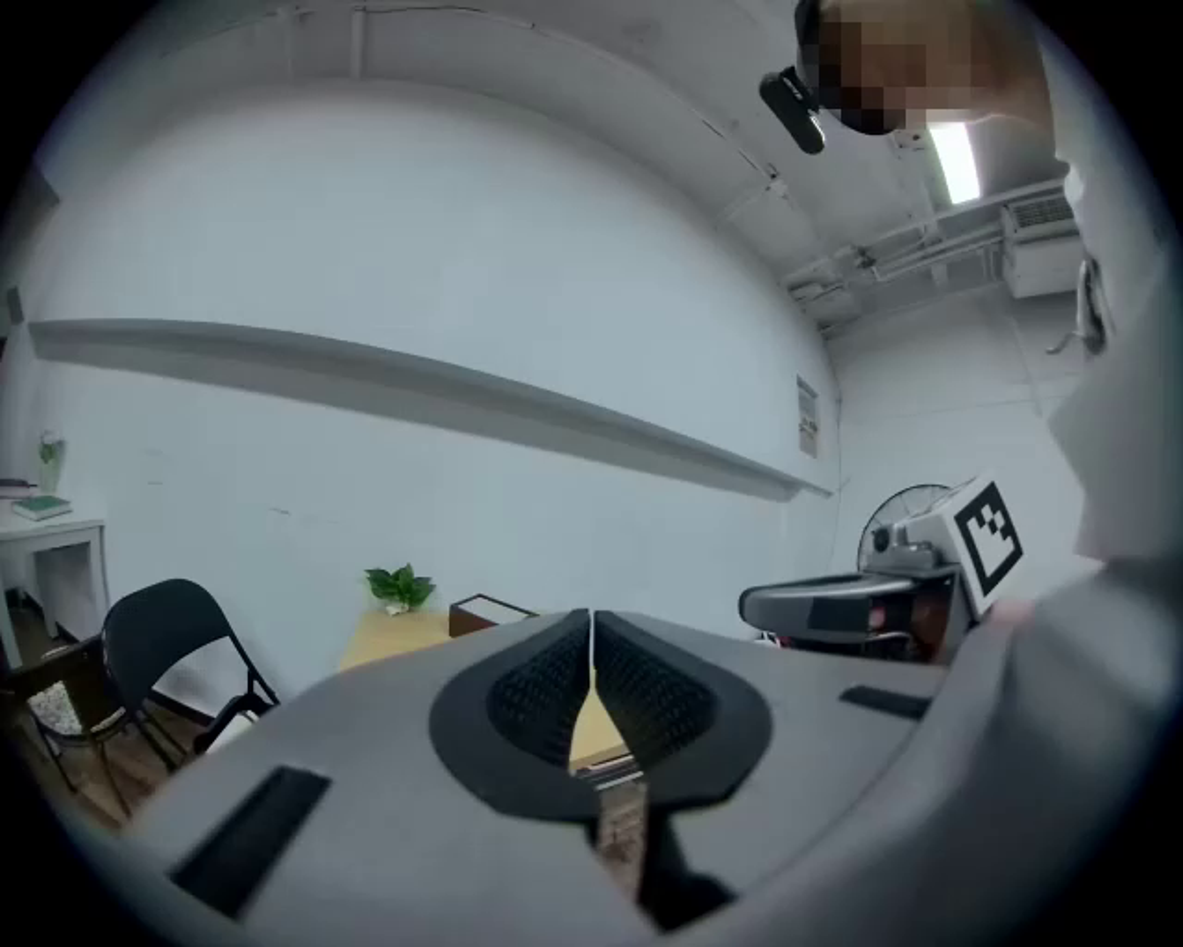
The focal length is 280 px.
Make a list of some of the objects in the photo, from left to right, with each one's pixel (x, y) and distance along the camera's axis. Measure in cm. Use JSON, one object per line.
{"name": "green potted plant", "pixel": [400, 590], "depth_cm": 70.5}
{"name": "brown wooden box", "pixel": [463, 622], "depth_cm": 67.0}

